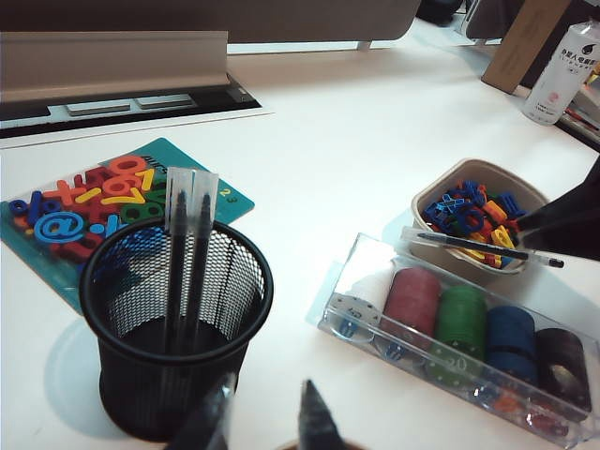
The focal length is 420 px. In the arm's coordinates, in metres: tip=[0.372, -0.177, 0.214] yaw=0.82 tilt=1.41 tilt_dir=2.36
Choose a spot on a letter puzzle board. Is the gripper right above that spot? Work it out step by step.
Letter puzzle board: at (76, 201)
Spot straight below the gripper: below the image
Offset right in the image ≈ -0.156 m
Offset up in the image ≈ 0.225 m
Image right, in the arm's axes = (cos(yaw), sin(yaw)) = (cos(0.82), sin(0.82)) = (0.682, 0.731)
Image up, in the arm's axes = (-sin(yaw), cos(yaw)) = (-0.731, 0.682)
Move = offset right · image right + offset up · image up = -0.156 · (0.682, 0.731) + 0.225 · (-0.731, 0.682) = (-0.271, 0.039) m
Target = tip + move = (0.372, -0.177) + (-0.271, 0.039) = (0.101, -0.138) m
Distance to move = √((-0.271)² + 0.039²) = 0.274 m
Lined up (within 0.02 m)? 0.274 ≥ 0.02, so no
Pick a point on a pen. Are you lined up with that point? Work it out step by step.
Pen: at (478, 247)
Spot straight below the gripper: below the image
Offset right in the image ≈ 0.174 m
Offset up in the image ≈ 0.221 m
Image right, in the arm's axes = (cos(yaw), sin(yaw)) = (cos(0.82), sin(0.82)) = (0.682, 0.731)
Image up, in the arm's axes = (-sin(yaw), cos(yaw)) = (-0.731, 0.682)
Move = offset right · image right + offset up · image up = 0.174 · (0.682, 0.731) + 0.221 · (-0.731, 0.682) = (-0.043, 0.278) m
Target = tip + move = (0.372, -0.177) + (-0.043, 0.278) = (0.329, 0.101) m
Distance to move = √((-0.043)² + 0.278²) = 0.281 m
Lined up (within 0.02 m)? 0.281 ≥ 0.02, so no
